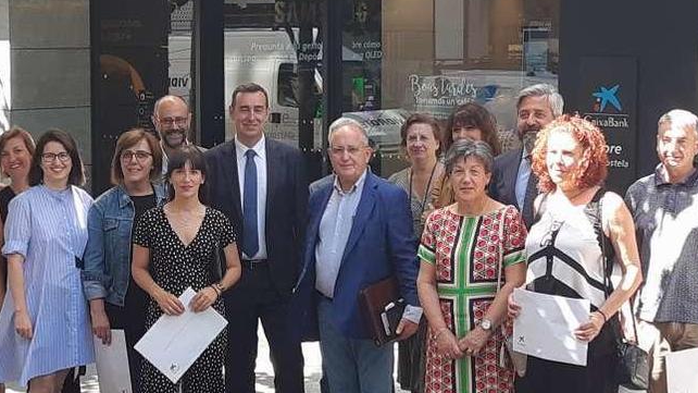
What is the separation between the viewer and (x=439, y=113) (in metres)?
11.8

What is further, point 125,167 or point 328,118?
point 328,118

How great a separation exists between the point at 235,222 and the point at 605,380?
2.24 metres

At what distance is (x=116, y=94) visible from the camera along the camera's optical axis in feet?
42.5

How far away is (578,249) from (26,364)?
290cm

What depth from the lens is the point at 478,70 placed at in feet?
37.5

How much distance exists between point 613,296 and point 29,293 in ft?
9.85

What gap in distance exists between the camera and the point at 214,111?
13417 mm

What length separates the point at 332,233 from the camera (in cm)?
752

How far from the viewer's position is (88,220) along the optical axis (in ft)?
24.8

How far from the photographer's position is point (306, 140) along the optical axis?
1301 cm

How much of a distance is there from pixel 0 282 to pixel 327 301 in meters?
1.73

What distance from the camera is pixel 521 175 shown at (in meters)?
7.45

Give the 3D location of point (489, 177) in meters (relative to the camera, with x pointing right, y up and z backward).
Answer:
(0.67, 0.09, -6.91)

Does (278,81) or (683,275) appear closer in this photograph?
(683,275)

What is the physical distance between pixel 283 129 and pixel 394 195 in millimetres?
5669

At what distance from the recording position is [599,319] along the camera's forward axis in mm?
6406

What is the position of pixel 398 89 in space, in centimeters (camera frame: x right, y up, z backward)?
(41, 89, -1216)

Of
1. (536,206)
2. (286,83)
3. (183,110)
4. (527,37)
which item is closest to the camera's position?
(536,206)

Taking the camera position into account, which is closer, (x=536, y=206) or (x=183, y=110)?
(x=536, y=206)

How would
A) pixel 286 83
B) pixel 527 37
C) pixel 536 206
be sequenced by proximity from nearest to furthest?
pixel 536 206 → pixel 527 37 → pixel 286 83

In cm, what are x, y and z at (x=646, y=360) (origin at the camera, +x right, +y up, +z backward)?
(142, -79, -699)

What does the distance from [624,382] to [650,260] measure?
0.60 metres
